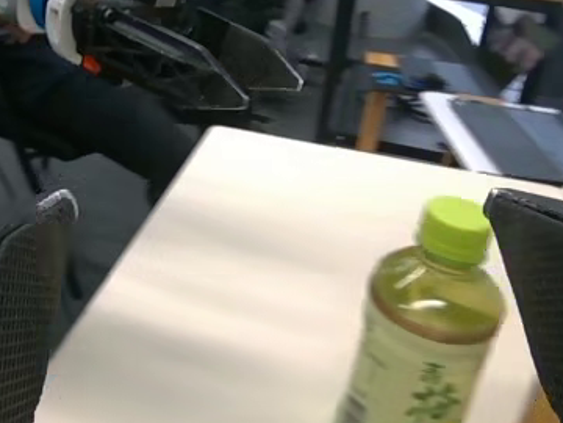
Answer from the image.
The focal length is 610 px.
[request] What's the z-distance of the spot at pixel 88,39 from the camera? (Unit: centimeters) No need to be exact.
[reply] 30 cm
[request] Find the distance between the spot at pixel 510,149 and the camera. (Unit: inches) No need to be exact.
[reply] 42 in
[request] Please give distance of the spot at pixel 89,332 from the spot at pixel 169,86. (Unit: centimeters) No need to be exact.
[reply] 18 cm
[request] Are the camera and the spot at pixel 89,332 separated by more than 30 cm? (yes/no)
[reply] Yes
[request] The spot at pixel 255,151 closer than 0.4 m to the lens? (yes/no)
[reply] No
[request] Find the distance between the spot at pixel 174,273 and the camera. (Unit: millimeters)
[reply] 455 mm
